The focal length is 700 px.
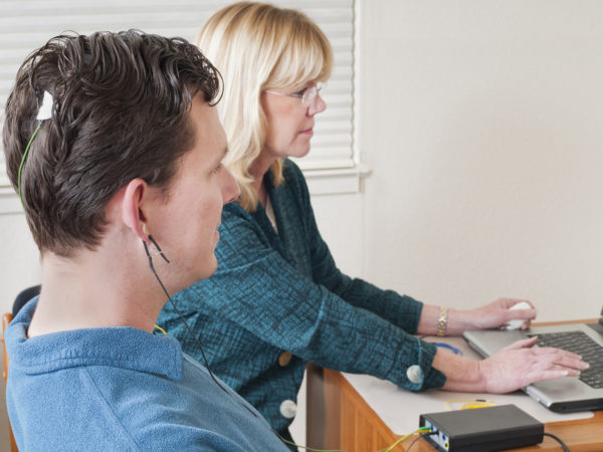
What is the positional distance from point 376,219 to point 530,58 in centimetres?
75

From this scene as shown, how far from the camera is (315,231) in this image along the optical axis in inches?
68.6

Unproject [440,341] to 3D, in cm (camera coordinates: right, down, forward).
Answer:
(33, 27, 164)

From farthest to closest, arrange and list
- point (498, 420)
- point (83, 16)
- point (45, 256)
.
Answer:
1. point (83, 16)
2. point (498, 420)
3. point (45, 256)

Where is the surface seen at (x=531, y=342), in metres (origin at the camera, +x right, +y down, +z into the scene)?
(0.47, 0.24, 1.42)

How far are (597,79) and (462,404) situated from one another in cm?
158

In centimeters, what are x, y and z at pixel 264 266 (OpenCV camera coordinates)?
(-7, 8, 133)

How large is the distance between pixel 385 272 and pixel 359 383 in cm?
99

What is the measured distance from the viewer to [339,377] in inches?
56.9

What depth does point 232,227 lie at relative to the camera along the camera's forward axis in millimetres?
1342

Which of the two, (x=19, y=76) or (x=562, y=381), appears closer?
(x=19, y=76)

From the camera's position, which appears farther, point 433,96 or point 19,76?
point 433,96

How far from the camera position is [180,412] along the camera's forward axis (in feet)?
2.16

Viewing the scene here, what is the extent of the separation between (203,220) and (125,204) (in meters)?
0.11

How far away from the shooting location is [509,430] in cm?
109

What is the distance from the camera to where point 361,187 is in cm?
229

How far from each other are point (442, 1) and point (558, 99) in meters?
0.55

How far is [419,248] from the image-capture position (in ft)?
7.80

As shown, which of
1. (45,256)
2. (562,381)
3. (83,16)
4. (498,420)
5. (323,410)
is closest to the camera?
(45,256)

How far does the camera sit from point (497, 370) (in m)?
1.33

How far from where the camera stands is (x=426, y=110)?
7.50 ft

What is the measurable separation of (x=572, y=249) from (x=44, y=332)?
7.18ft

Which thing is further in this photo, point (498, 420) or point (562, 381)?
point (562, 381)
